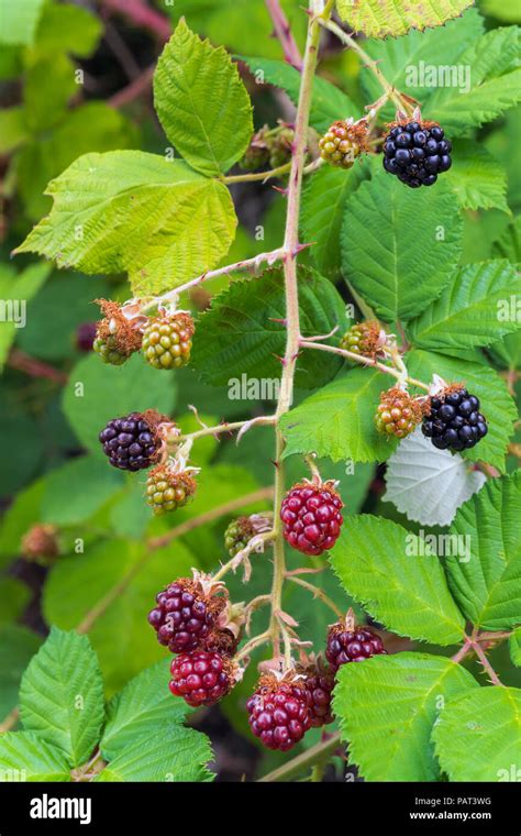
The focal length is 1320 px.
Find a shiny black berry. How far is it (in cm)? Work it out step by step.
Pixel: (417, 153)
Edge pixels: (384, 149), (451, 160)
Apparent span = √((451 − 384)² + (160 − 149)²) = 68 px
Actual span ≈ 1.9 cm
Distance = focal length × actual span / apparent span = 1320 × 1.9 / 68 = 36.9 cm
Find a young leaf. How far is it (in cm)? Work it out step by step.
Pixel: (128, 208)
Edge pixels: (40, 221), (235, 223)
Apparent span = √((235 − 40)² + (223 − 221)²) = 195 px
Actual span ≈ 6.2 cm
Distance = focal length × actual span / apparent span = 1320 × 6.2 / 195 = 42.0 cm
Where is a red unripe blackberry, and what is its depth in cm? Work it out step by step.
Pixel: (279, 712)
Edge pixels: (274, 674), (279, 750)
Apparent span = √((279 − 274)² + (750 − 674)²) = 76 px
Actual span ≈ 2.0 cm
Distance = focal length × actual span / apparent span = 1320 × 2.0 / 76 = 34.7 cm
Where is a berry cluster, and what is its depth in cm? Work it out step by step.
Pixel: (311, 517)
Edge pixels: (308, 553), (316, 481)
Apparent span = √((316 − 308)² + (553 − 481)²) = 72 px
Actual span ≈ 2.0 cm
Distance = focal length × actual span / apparent span = 1320 × 2.0 / 72 = 36.7 cm
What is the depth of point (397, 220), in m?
0.414
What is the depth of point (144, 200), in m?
0.414
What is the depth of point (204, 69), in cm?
40.6
